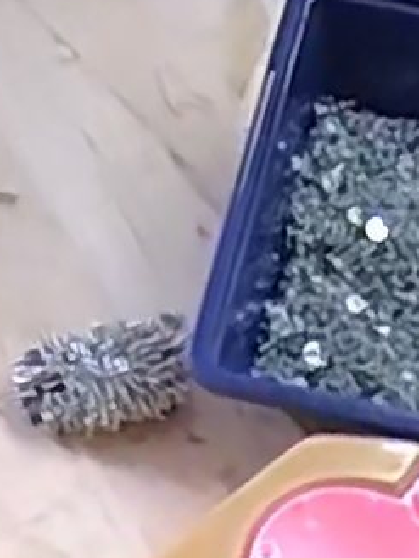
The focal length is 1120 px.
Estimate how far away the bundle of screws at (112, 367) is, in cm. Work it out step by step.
Edge pixels: (13, 392), (186, 364)
Actual size: about 5.9 cm
Size in the image = sqrt((186 - 13)^2 + (392 - 364)^2) = 175 px
Depth = focal length * actual size / size in the image = 1120 * 5.9 / 175 = 37.8 cm
